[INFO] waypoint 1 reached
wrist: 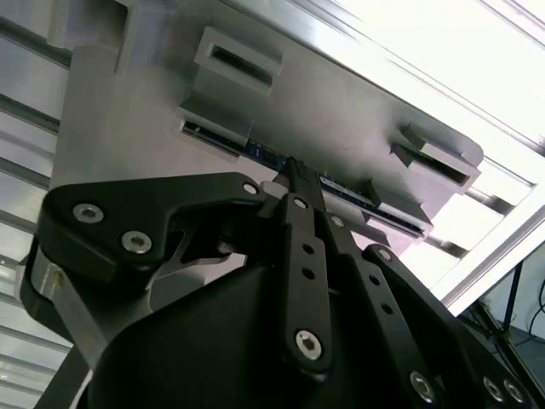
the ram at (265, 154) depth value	7 in
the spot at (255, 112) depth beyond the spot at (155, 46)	1 in
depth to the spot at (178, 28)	6 in
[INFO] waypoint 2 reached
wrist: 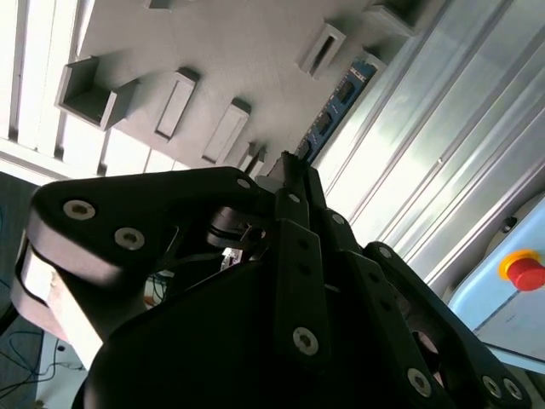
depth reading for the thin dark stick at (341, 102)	6 in
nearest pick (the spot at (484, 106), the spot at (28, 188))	the spot at (484, 106)
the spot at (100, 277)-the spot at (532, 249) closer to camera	the spot at (100, 277)
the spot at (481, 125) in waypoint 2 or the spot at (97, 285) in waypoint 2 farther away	the spot at (481, 125) in waypoint 2
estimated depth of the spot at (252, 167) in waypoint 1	8 in
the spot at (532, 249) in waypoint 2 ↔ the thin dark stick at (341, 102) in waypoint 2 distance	10 in
